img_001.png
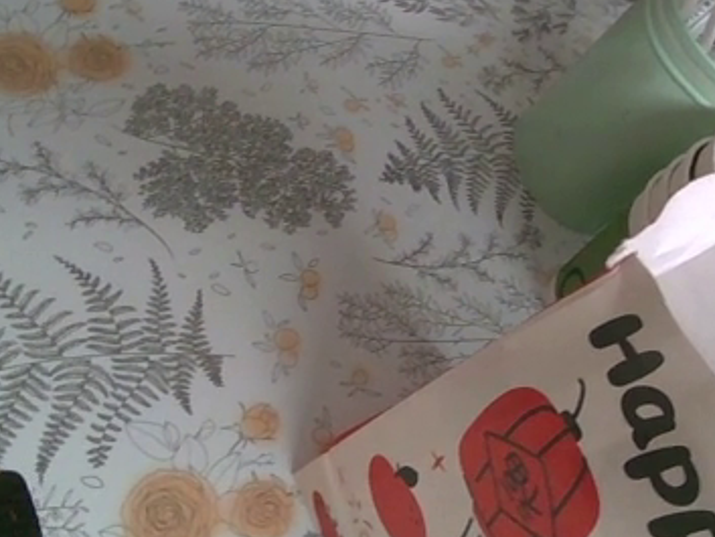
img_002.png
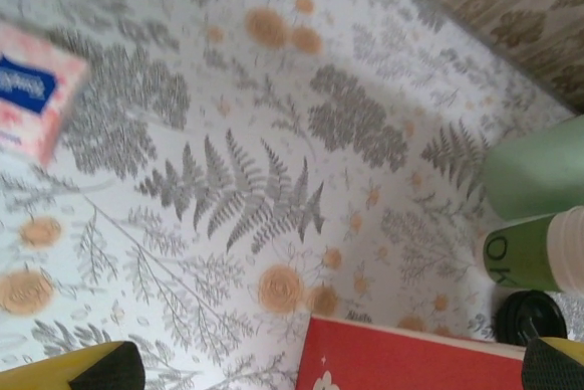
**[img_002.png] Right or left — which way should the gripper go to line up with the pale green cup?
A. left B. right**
B

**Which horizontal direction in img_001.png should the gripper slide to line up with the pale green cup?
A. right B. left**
A

